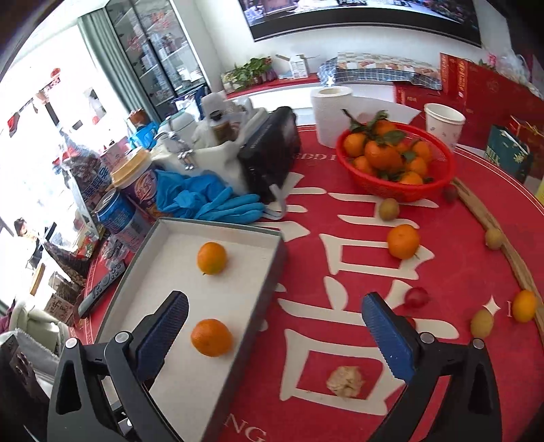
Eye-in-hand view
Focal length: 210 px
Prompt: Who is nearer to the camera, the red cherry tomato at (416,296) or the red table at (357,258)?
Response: red cherry tomato

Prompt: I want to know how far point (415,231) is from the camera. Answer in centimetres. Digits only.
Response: 17.2

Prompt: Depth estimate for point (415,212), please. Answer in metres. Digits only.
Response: 0.219

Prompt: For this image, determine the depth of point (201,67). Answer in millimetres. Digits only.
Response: 1346

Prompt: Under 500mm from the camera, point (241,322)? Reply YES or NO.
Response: YES.

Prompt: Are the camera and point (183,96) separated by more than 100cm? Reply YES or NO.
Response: YES.

